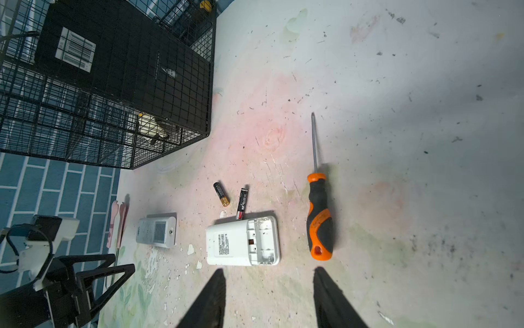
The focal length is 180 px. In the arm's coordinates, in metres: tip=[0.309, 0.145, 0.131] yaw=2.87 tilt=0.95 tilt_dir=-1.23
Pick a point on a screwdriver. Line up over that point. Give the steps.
Screwdriver: at (319, 222)
Going straight down, the gripper lands at: (333, 253)
Error right in the picture ≈ -0.008 m
Error up in the picture ≈ 0.027 m
Picture right, in the arm's axes = (cos(yaw), sin(yaw)) = (cos(2.87), sin(2.87)) = (-0.963, 0.268)
Picture up, in the arm's axes = (-sin(yaw), cos(yaw)) = (-0.268, -0.963)
Move = error right · picture right + error up · picture up = -0.008 · (-0.963, 0.268) + 0.027 · (-0.268, -0.963) = (0.000, -0.028) m
Goal = tip + move = (0.309, 0.145) + (0.000, -0.028) = (0.309, 0.117) m
Distance to move = √(0.000² + (-0.028)²) = 0.028 m
Lined up before the move (within 0.02 m)? 0.028 ≥ 0.02, so no
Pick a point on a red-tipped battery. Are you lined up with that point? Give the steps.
Red-tipped battery: at (243, 201)
Going straight down, the gripper lands at: (333, 253)
Error right in the picture ≈ -0.125 m
Error up in the picture ≈ 0.055 m
Picture right, in the arm's axes = (cos(yaw), sin(yaw)) = (cos(2.87), sin(2.87)) = (-0.963, 0.268)
Picture up, in the arm's axes = (-sin(yaw), cos(yaw)) = (-0.268, -0.963)
Move = error right · picture right + error up · picture up = -0.125 · (-0.963, 0.268) + 0.055 · (-0.268, -0.963) = (0.106, -0.086) m
Goal = tip + move = (0.309, 0.145) + (0.106, -0.086) = (0.415, 0.059) m
Distance to move = √(0.106² + (-0.086)²) = 0.136 m
Lined up (within 0.02 m)? 0.136 ≥ 0.02, so no
